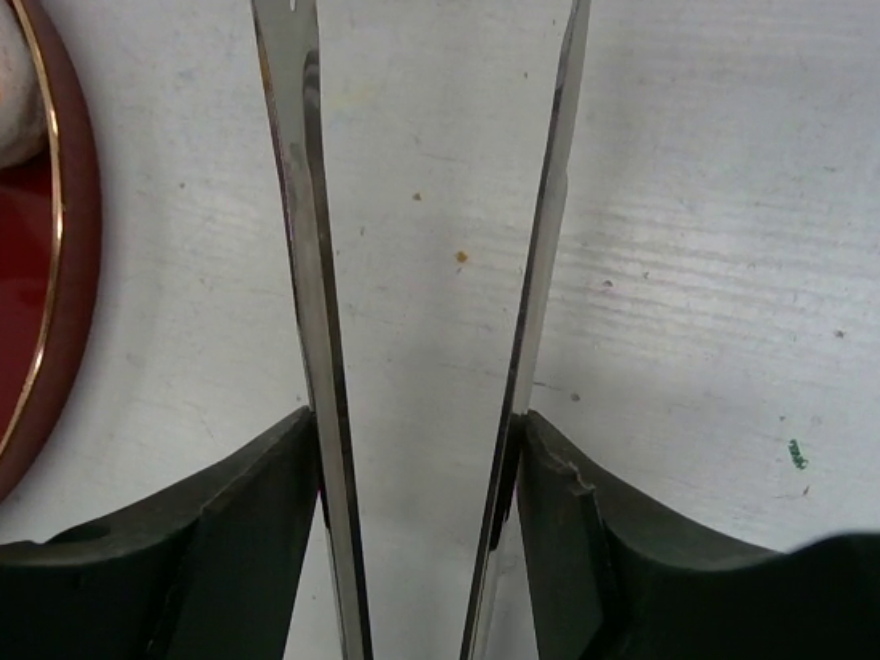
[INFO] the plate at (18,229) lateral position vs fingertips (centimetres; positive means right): -15
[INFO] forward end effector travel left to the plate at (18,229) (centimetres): 10
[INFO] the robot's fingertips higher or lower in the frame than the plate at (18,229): lower
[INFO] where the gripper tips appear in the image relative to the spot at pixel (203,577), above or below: above
